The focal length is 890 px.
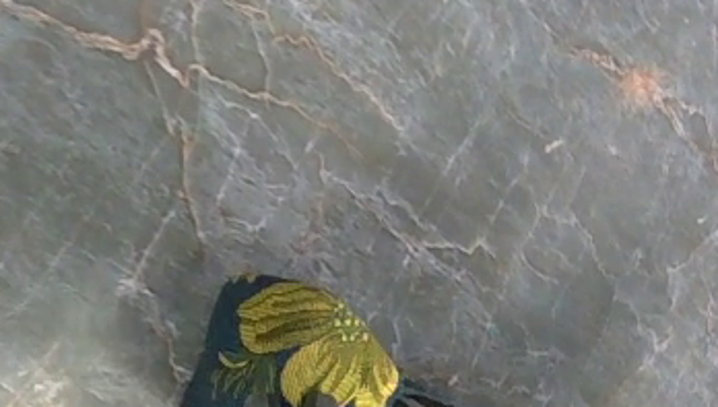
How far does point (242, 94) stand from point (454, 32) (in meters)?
0.06

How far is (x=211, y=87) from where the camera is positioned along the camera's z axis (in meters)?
0.20

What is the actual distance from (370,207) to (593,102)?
8.0cm

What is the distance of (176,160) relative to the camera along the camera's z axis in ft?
0.66

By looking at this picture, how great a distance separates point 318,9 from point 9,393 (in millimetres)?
113

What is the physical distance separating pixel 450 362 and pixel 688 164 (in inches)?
4.15

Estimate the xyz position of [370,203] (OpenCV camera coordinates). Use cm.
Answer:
(0.2, 0.0, 23.1)

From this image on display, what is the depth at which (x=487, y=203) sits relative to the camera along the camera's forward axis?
25.1 cm

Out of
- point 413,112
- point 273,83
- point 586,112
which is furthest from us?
point 586,112

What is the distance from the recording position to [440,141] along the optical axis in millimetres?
240

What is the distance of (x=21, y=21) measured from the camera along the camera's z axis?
0.597 feet

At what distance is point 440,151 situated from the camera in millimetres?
241

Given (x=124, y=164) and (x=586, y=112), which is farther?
(x=586, y=112)

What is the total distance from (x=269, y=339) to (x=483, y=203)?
11.4cm

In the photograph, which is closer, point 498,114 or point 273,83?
point 273,83

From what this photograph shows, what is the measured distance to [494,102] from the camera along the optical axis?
248 mm

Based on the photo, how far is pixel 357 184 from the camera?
22.8cm

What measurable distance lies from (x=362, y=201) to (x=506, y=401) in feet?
0.27

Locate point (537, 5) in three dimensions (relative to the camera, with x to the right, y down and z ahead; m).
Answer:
(0.048, -0.053, 0.252)

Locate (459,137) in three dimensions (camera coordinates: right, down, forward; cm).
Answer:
(2.6, -1.7, 24.3)

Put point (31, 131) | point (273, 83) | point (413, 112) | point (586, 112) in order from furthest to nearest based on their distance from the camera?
point (586, 112) > point (413, 112) > point (273, 83) > point (31, 131)

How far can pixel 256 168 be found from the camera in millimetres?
213

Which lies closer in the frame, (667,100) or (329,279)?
(329,279)
